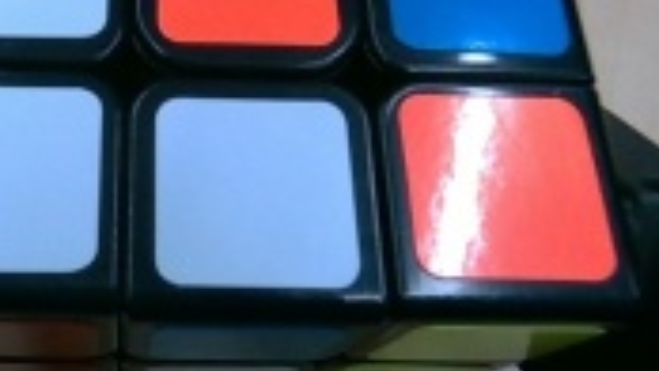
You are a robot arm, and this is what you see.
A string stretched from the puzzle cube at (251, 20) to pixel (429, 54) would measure 15 mm.
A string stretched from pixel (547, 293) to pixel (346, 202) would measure 16 mm.
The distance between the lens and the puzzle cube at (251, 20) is 70 mm.
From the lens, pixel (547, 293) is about 67 mm away.
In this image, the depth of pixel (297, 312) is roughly 63 mm.
